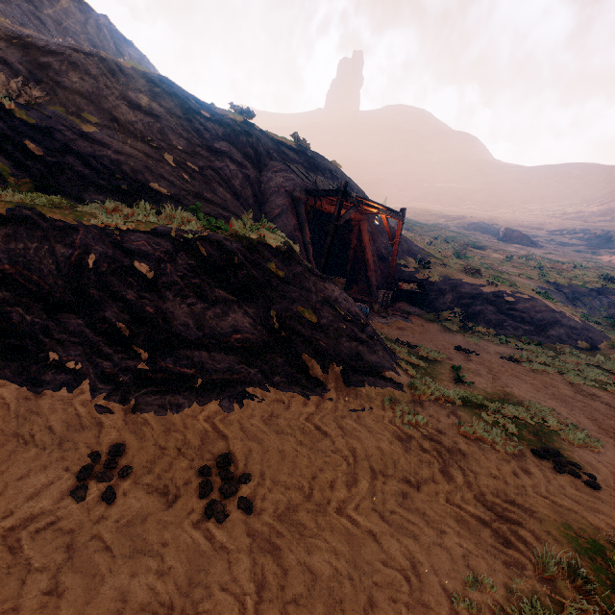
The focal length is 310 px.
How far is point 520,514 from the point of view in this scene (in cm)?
361

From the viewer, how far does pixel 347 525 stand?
3068 mm

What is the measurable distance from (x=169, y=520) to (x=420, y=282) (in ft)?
49.5

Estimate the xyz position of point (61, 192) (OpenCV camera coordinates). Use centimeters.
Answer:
(-515, -240, 643)

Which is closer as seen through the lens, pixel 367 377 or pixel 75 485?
pixel 75 485

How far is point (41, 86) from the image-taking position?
916cm

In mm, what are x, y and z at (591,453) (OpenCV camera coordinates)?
(4895, 2510, 5301)

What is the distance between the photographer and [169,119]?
11.4 metres

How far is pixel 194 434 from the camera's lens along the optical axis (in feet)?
12.5

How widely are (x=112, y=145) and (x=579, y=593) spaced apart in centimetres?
1209

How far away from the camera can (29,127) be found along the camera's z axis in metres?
7.19

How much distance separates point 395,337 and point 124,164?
31.7 ft

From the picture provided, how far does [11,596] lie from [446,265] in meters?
21.8

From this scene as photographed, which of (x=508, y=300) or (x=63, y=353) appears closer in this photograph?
(x=63, y=353)

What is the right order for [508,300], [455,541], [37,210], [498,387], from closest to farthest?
[455,541]
[37,210]
[498,387]
[508,300]

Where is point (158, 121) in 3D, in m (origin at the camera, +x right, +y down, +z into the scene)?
(-5.35, -6.66, 11.02)

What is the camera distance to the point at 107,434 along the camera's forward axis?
3.38 metres

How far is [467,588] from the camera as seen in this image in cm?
263

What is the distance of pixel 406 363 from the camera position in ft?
25.5

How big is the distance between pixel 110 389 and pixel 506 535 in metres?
4.85

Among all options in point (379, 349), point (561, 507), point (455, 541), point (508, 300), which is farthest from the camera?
point (508, 300)

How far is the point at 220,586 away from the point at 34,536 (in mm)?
1511
